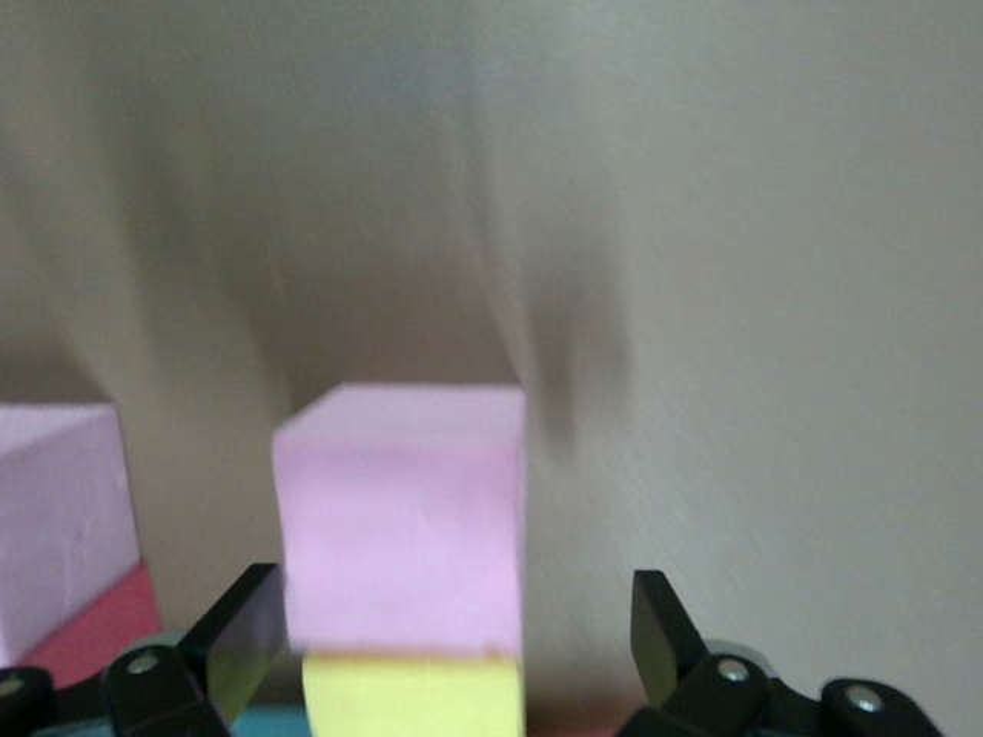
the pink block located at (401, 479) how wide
I'd put it at 6.2 cm.
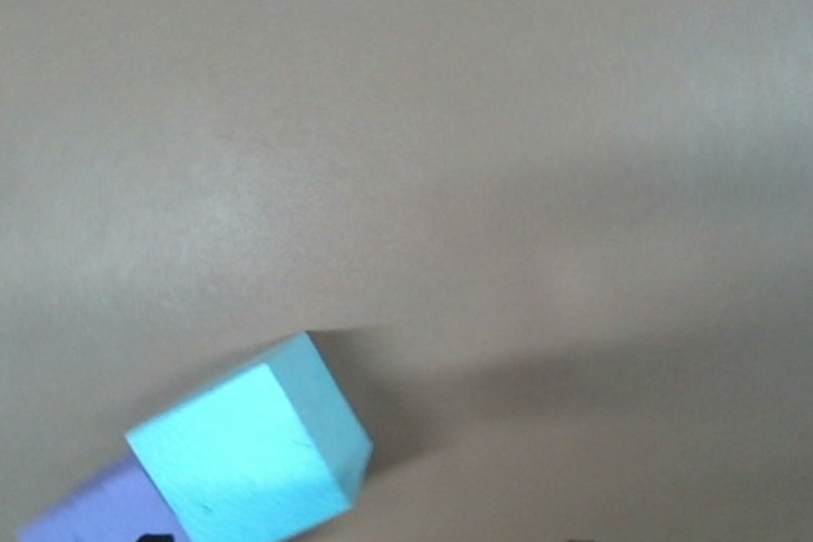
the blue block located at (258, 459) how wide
I'd put it at 7.8 cm.
